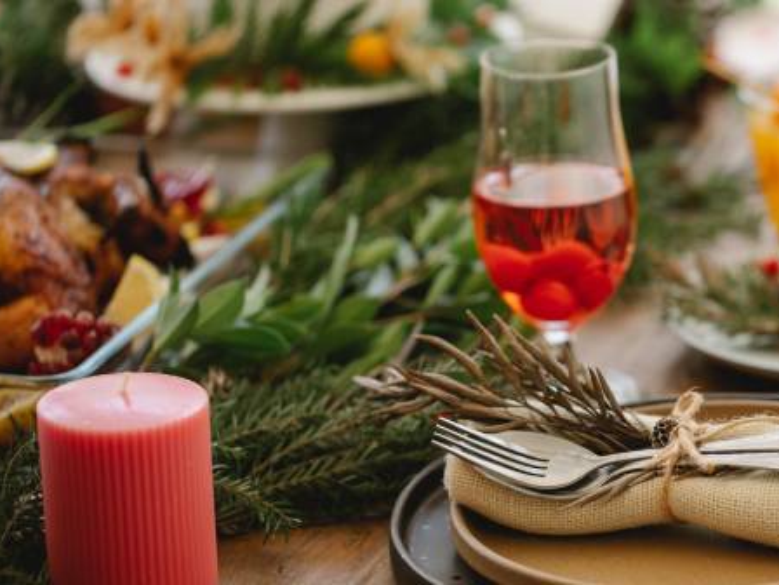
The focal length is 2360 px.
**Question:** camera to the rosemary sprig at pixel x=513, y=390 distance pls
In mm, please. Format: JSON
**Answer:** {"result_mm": 1042}

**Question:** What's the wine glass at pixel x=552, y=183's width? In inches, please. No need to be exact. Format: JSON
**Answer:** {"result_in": 3}

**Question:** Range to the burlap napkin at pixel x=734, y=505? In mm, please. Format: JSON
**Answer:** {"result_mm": 945}

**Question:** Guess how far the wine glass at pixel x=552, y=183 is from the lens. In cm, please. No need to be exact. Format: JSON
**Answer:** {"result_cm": 115}

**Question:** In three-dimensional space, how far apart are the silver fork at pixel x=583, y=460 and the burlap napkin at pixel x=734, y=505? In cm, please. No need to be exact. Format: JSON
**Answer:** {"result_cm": 7}

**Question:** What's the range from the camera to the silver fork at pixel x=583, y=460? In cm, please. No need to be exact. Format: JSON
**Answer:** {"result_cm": 98}

